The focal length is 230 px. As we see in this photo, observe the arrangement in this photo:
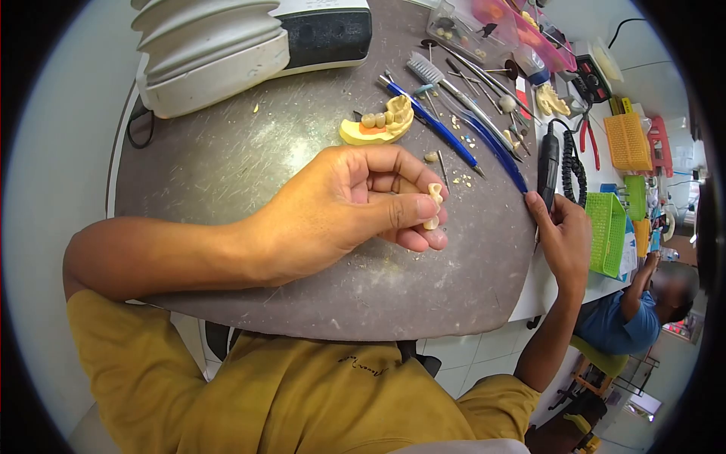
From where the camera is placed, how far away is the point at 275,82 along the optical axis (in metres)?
0.162

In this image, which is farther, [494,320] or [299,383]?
[494,320]

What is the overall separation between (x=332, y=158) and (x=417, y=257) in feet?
0.387

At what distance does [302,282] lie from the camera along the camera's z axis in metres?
0.188

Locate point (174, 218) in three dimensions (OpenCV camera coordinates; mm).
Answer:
(-167, -16, 159)

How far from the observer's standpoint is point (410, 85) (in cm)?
18.4

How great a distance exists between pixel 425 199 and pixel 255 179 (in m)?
0.132

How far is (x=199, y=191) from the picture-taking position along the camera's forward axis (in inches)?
6.39

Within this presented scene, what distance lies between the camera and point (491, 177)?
209 mm

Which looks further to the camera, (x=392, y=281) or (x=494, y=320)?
(x=494, y=320)

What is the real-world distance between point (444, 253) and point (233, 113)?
0.231 meters

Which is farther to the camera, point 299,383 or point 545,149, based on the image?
point 545,149

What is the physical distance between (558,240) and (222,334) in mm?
589

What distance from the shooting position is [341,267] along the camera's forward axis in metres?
0.193

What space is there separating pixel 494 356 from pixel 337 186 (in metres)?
1.781

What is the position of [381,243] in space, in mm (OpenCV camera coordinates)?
(18, 6, 196)

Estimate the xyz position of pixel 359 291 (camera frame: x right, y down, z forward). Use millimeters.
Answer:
(0, 47, 198)

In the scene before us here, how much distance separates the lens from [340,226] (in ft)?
0.389

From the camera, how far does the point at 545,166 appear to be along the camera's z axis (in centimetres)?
21.0

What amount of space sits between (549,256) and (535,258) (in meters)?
0.055

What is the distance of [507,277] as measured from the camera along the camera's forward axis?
0.747 ft
